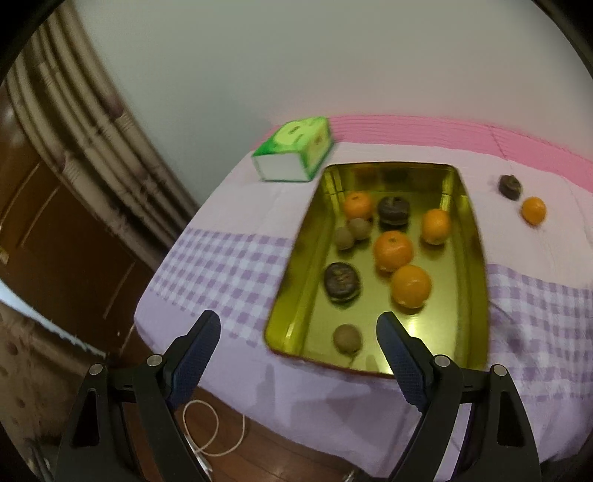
Q: distance between the green tissue box at pixel (295, 154) and point (175, 397)?
Options: 379 mm | 698 mm

379 mm

Depth reading at the gold metal tray at pixel (469, 237)?
Options: 205 mm | 392 mm | 56 mm | 108 mm

205 mm

Judge whether the green tissue box at pixel (295, 154) lies more than 500 mm away from the camera.
Options: Yes | No

No

How far into the scene is point (320, 283), counting from the camera?
Options: 101 mm | 166 mm | 452 mm | 274 mm

274 mm

Please determine whether point (119, 280) is closer to the camera than point (175, 397).
Options: No | Yes

No

Would point (162, 252) be farther from the viewpoint than point (435, 223)?
Options: Yes | No

Yes

Determine the distance from point (320, 283) to the gold metal tray at pixel (469, 237).
Options: 190 mm | 389 mm

190 mm

